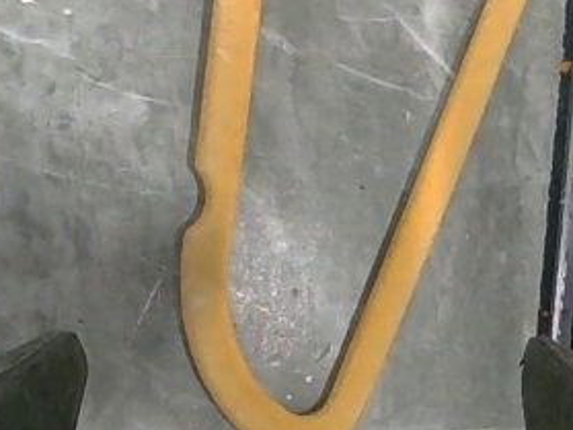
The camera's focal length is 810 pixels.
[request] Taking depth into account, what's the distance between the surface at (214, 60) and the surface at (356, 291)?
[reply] About 8 centimetres apart.
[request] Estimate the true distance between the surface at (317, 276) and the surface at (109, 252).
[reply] About 6 centimetres.
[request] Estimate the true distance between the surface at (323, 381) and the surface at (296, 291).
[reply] About 3 centimetres, straight-line.
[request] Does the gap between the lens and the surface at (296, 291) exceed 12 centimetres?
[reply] Yes
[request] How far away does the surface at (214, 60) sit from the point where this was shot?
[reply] The depth is 21 centimetres.
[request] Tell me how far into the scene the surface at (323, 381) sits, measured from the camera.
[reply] Depth: 23 centimetres.
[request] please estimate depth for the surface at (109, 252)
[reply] It's 20 centimetres away.
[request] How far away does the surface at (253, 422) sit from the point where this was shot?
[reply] 22 centimetres.
